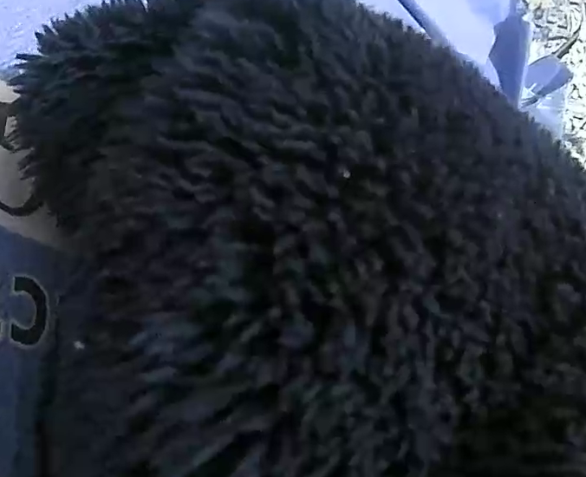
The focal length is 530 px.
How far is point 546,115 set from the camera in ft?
2.376

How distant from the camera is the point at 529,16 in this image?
0.604 metres

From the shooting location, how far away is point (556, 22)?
0.643m

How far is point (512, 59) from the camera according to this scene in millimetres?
598
